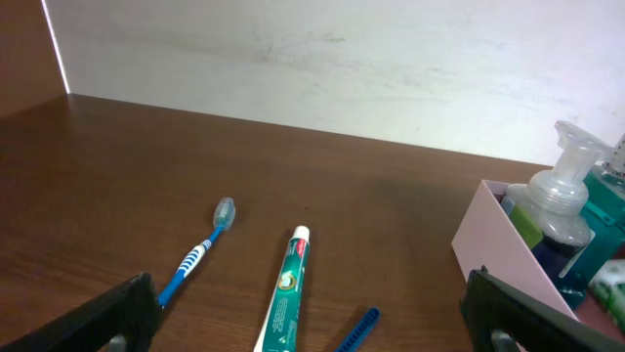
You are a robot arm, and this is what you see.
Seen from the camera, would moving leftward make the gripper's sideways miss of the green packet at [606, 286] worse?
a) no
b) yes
b)
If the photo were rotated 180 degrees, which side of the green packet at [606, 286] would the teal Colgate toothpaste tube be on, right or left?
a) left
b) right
b)
